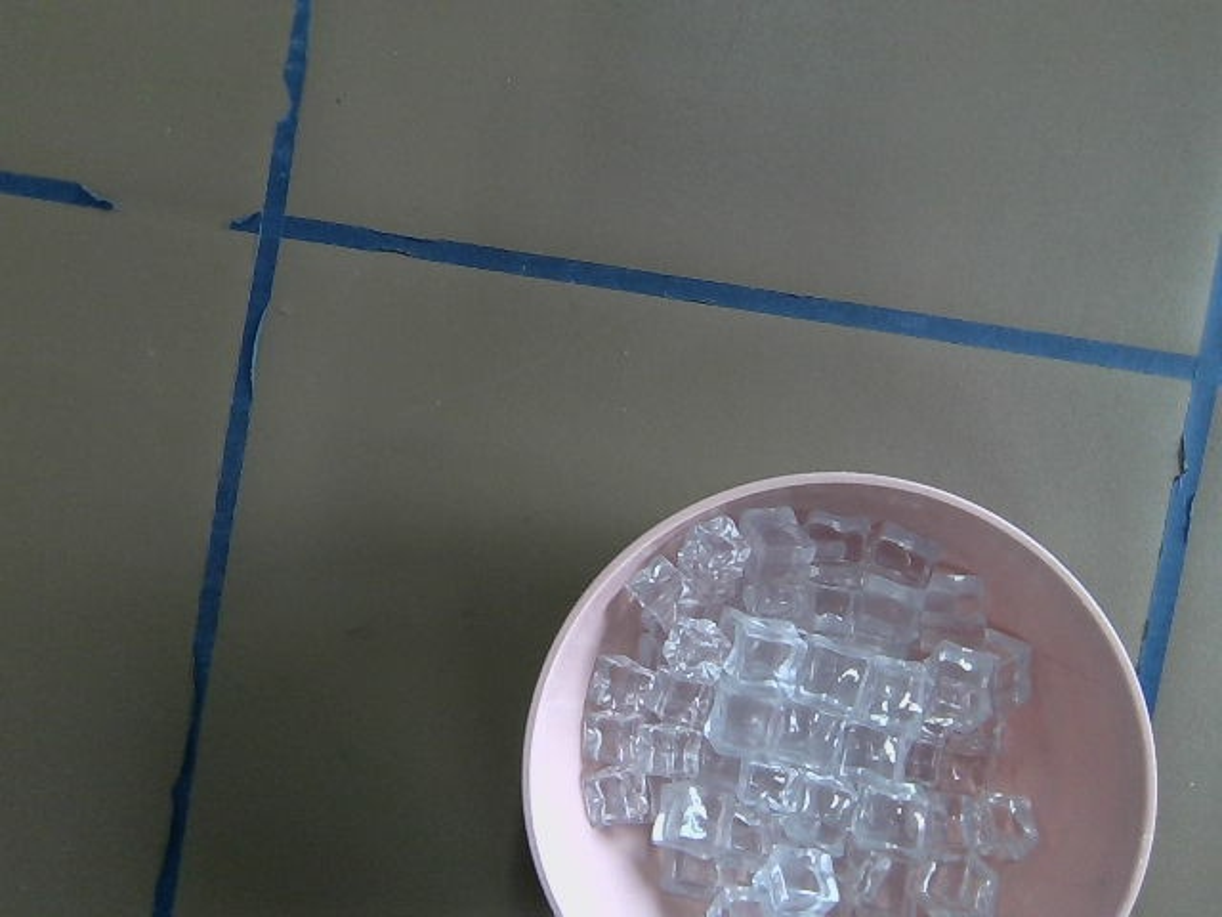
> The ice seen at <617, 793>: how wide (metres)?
To fit around the ice seen at <617, 793>, the fingers should spread 0.023 metres.
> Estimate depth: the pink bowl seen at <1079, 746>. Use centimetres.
The distance from the camera to the pink bowl seen at <1079, 746> is 30.8 centimetres.
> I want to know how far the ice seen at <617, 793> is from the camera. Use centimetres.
The range from the camera to the ice seen at <617, 793> is 33.7 centimetres.
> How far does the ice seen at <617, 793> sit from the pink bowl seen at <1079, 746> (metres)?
Between the pink bowl seen at <1079, 746> and the ice seen at <617, 793>, the distance is 0.166 metres.
